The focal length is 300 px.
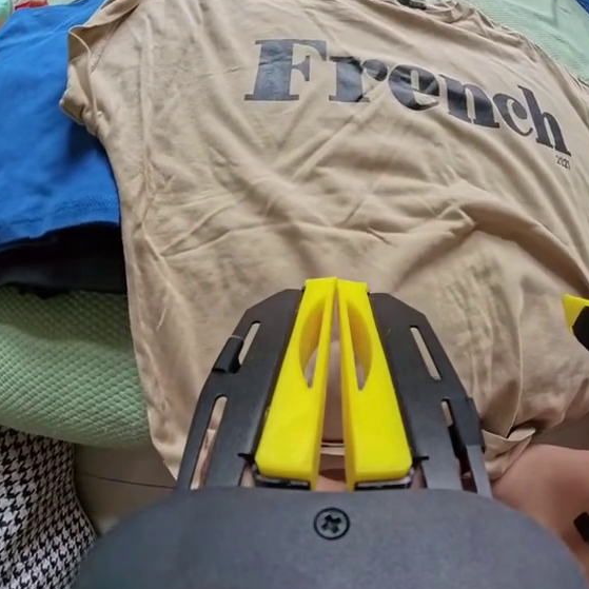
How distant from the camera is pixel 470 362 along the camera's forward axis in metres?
0.209

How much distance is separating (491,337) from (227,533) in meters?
0.240

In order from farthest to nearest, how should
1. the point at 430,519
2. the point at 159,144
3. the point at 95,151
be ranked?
the point at 159,144, the point at 95,151, the point at 430,519

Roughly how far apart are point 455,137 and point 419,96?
0.186 feet

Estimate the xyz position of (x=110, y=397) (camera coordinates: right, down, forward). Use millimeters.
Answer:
(-158, 85, 217)

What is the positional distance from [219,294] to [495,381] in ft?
0.775

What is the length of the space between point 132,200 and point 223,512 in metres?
0.191

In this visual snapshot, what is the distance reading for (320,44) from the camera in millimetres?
244

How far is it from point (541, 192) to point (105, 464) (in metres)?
1.014

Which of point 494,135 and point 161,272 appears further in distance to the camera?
point 494,135

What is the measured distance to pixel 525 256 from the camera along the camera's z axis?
0.706 ft

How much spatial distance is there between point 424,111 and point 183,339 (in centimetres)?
29.7

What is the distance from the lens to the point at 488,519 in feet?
0.130

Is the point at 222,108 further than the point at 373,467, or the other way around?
the point at 222,108

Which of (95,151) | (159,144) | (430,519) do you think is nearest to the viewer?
(430,519)

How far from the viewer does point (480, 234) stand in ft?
0.715

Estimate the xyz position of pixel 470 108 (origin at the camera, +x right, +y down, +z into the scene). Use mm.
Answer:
(180, -202, 241)

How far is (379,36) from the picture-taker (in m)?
0.250

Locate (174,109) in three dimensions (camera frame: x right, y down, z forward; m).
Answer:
(-0.107, -0.156, 0.215)

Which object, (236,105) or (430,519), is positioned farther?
(236,105)

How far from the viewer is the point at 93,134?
16.5 cm

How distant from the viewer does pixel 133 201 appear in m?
0.179

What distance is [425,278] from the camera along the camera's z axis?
21.1cm
